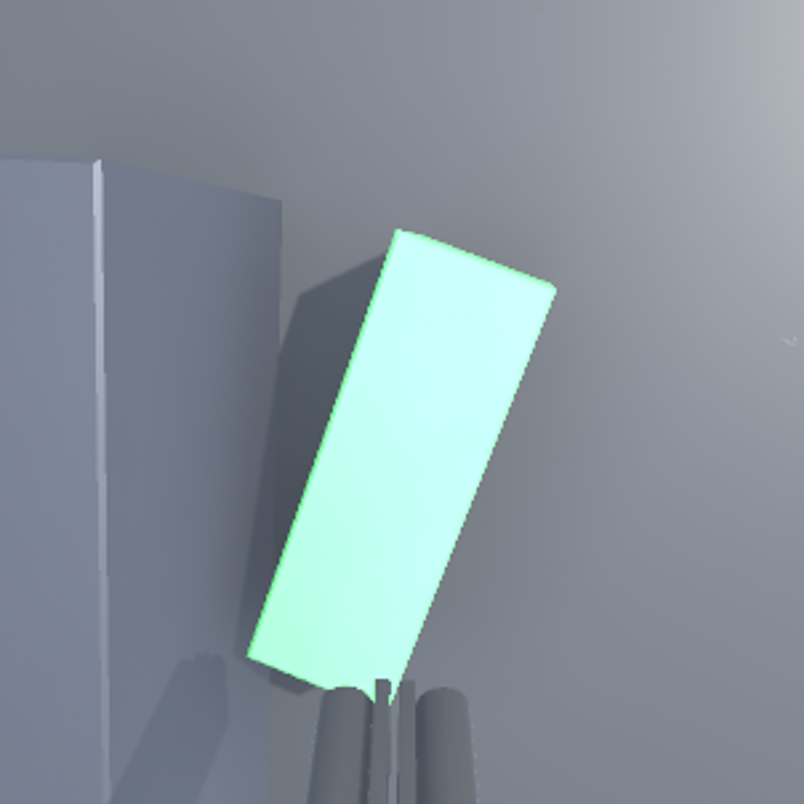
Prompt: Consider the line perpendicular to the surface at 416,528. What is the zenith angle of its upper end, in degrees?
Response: 0

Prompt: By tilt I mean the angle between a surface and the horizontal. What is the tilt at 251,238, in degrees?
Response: 90

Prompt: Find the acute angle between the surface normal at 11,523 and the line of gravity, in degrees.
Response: 0

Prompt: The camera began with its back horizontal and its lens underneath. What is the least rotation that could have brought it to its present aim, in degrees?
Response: 12

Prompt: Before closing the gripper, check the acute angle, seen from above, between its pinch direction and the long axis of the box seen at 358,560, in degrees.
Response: 71

